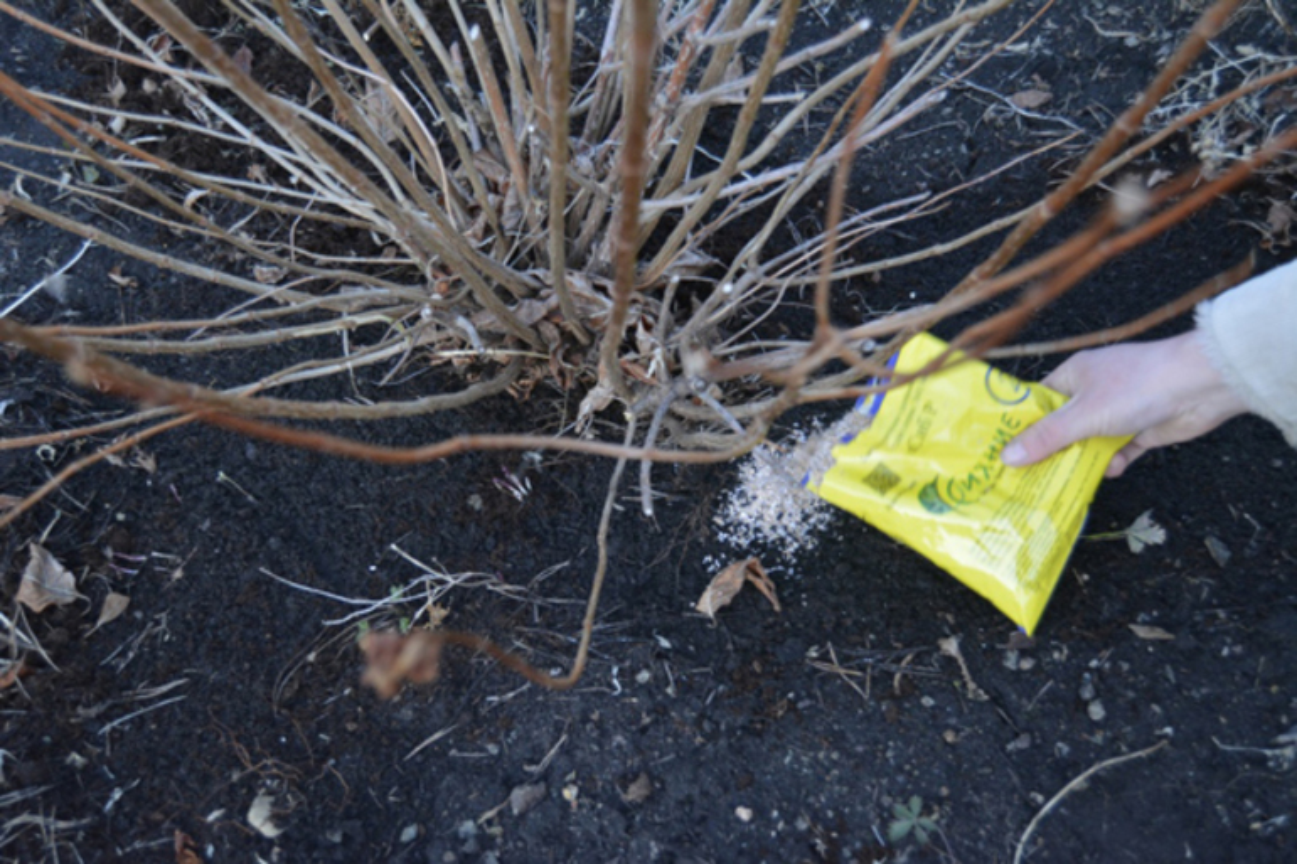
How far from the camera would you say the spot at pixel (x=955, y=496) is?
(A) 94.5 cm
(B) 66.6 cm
B
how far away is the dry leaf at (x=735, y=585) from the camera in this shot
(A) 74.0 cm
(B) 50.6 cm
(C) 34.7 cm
A
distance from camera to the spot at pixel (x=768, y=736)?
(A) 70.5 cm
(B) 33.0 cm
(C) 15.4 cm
A
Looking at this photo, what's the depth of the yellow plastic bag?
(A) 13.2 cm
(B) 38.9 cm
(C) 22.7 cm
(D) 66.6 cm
D
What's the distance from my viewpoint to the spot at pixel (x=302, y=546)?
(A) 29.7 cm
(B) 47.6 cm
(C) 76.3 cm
C
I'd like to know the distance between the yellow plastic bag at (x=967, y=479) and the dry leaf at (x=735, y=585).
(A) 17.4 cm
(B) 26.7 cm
A
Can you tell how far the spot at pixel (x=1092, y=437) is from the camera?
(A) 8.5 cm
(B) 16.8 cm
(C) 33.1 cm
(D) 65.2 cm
D
